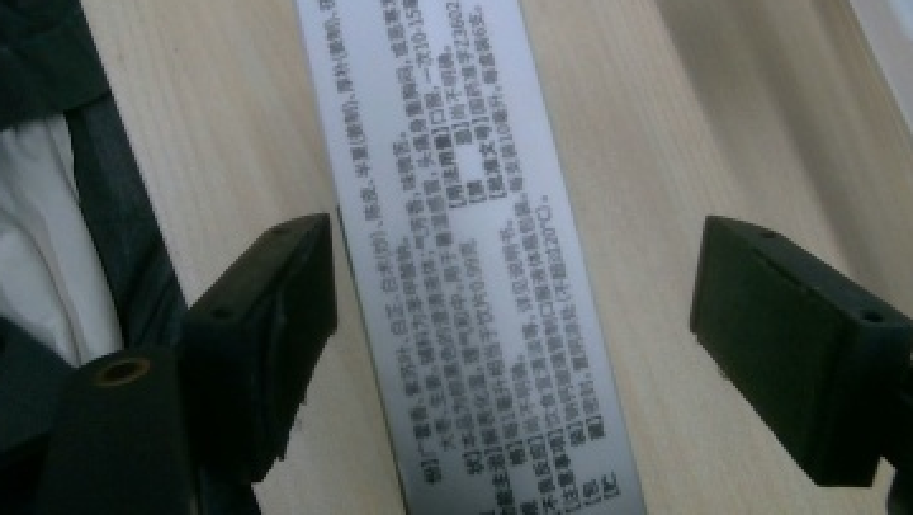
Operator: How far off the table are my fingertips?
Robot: 4.8 cm
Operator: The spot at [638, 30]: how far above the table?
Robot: 0.0 cm
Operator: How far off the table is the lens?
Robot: 16.0 cm
